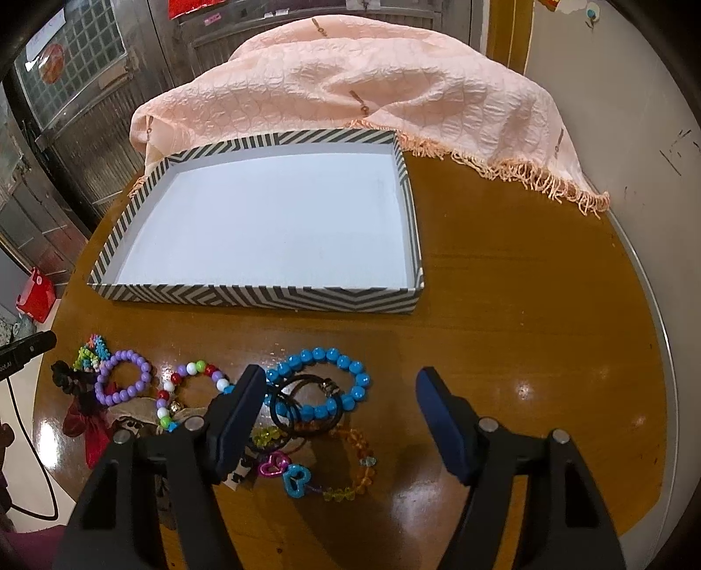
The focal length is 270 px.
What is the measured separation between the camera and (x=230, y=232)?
0.813ft

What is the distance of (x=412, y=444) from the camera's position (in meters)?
0.150

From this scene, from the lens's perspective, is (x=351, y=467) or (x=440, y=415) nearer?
(x=440, y=415)

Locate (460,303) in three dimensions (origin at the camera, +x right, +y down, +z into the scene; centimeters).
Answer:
(9.6, 0.3, 19.6)

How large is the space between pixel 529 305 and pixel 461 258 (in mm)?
76

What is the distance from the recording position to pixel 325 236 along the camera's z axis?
0.236m

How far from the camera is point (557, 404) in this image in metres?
0.146

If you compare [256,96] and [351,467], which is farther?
[256,96]

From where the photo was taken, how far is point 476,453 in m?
0.062

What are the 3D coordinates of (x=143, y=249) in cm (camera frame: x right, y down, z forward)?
(-23.0, -5.9, 25.2)

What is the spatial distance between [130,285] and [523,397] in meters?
0.331

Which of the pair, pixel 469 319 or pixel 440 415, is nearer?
pixel 440 415

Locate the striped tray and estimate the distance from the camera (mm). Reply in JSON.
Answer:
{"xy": [263, 298], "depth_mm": 186}

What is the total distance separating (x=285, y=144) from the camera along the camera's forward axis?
0.295 meters

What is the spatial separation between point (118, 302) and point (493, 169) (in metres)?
0.483

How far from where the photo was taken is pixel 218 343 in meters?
0.194

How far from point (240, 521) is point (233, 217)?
0.901ft

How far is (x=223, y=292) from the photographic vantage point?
182 mm
